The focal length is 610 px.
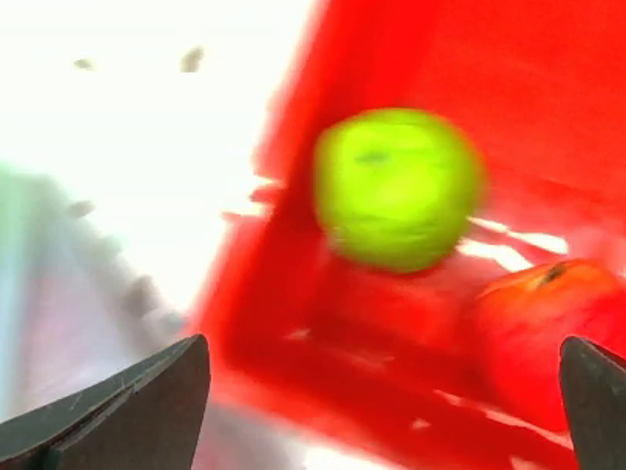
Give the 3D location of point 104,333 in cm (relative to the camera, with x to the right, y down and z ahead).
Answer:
(-9.2, 4.4, 27.8)

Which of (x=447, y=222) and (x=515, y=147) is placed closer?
(x=447, y=222)

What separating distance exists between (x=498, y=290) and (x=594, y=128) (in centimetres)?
9.8

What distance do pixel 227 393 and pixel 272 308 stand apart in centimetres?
5.0

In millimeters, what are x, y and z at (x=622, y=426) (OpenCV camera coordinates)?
(55, 34, 101)

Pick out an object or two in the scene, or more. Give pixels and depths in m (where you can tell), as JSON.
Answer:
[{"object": "green fruit", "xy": [397, 188], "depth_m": 0.224}, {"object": "red fruit", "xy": [554, 339]}]

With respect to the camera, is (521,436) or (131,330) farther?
(131,330)

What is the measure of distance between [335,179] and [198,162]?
105mm

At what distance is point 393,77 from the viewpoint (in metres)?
0.292

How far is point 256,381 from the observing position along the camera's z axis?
217 mm

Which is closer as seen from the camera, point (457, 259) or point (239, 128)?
point (457, 259)

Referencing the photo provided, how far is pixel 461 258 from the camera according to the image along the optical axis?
0.915 feet

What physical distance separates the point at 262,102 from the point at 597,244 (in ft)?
0.575

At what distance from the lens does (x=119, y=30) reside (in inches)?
13.01

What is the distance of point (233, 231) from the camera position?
0.225 metres

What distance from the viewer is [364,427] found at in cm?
20.9

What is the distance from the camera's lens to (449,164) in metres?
0.226

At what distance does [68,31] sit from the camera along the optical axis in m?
0.336
